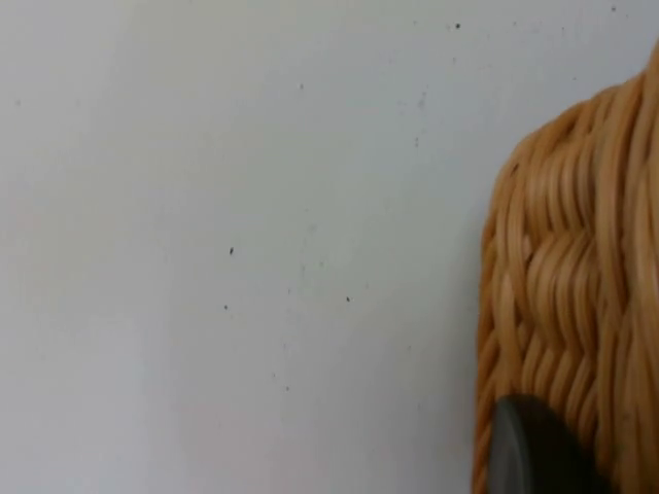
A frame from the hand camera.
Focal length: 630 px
### Camera-to-surface at (519,294) range?
12.5 centimetres

### Tell which is farther away: the surface at (620,238) or the surface at (538,263).
the surface at (538,263)

### Is the surface at (1,217) at less than 5.4 centimetres from the camera? Return a boolean.
false

### Depth of the surface at (518,316) from the viewer?
12.8 centimetres

### At what distance from the camera does the surface at (550,213) appear?
12.1 centimetres

### Are the camera and the surface at (141,33) more than 20 centimetres apart? Return a boolean.
false

